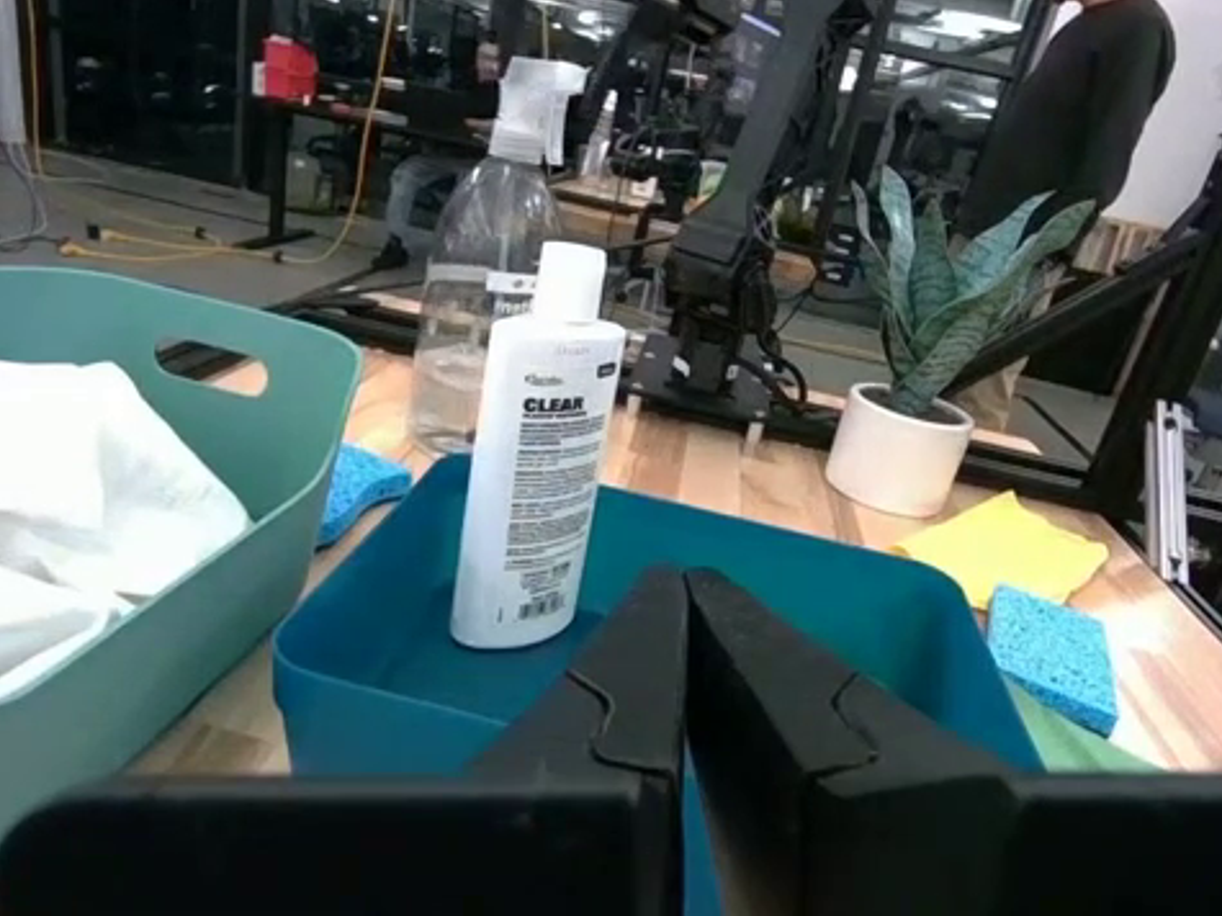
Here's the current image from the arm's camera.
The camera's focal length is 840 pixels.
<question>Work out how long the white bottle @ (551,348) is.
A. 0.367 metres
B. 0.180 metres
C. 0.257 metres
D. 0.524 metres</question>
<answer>B</answer>
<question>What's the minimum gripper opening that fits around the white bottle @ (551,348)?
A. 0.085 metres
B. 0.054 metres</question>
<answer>B</answer>
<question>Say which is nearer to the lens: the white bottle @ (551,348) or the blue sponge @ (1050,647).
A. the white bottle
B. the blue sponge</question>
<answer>A</answer>
